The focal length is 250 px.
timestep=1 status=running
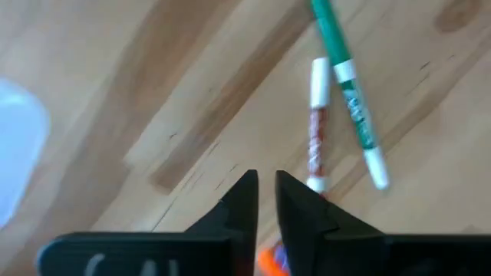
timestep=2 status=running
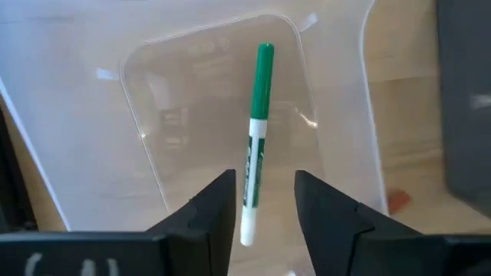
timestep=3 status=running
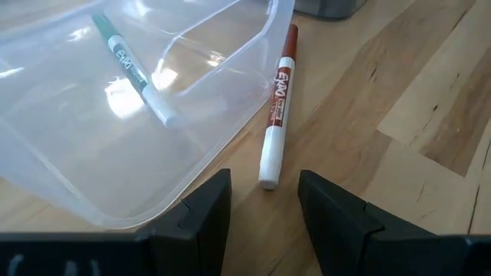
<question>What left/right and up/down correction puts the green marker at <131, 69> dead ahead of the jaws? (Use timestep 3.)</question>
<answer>Adjust 0.076 metres to the left and 0.045 metres up.</answer>
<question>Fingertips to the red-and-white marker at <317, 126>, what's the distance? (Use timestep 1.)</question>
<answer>approx 0.074 metres</answer>
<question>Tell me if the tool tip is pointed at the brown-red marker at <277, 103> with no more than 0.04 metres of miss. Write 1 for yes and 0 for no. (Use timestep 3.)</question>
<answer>1</answer>
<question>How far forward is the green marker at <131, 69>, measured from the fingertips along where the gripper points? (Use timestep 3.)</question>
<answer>0.049 metres more.</answer>
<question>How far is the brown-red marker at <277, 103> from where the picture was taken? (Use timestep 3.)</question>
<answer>Maybe 0.131 metres.</answer>
